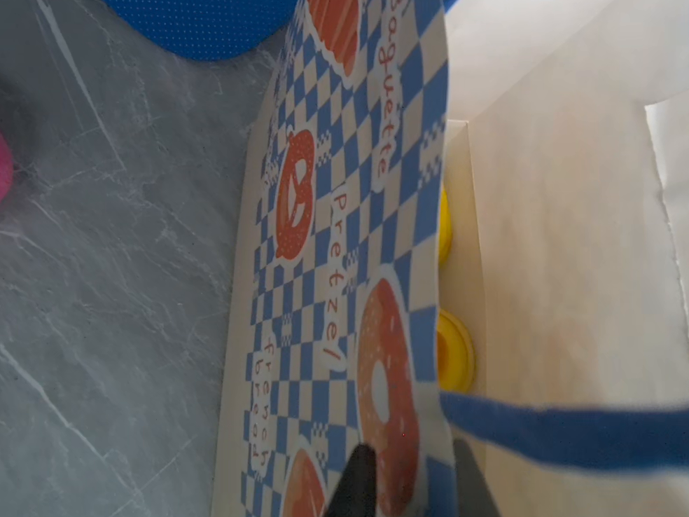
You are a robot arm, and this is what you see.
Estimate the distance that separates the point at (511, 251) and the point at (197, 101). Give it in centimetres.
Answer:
About 25.2 cm.
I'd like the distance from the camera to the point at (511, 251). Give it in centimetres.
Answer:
About 26.9 cm.
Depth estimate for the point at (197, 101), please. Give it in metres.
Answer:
About 0.363 m.
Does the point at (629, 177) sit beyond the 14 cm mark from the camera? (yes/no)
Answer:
Yes.
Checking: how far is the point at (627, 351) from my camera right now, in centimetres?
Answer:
About 18.7 cm.
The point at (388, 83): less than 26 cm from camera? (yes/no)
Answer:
Yes.
